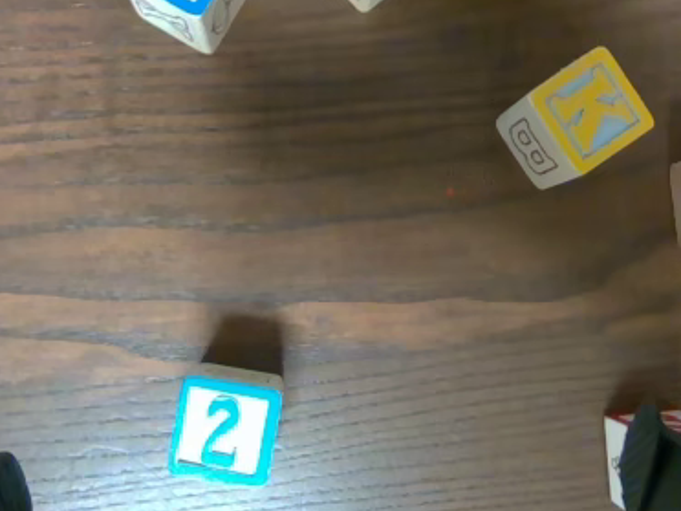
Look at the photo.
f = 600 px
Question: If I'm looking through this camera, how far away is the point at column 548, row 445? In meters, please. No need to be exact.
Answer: approximately 0.21 m

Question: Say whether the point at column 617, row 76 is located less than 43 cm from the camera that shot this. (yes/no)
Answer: yes

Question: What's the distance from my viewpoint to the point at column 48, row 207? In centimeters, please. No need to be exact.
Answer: approximately 20 cm

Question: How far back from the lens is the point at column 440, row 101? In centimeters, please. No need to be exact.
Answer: approximately 21 cm

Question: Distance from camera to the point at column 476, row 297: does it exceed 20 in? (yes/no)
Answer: no

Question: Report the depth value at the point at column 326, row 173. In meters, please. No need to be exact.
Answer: approximately 0.21 m

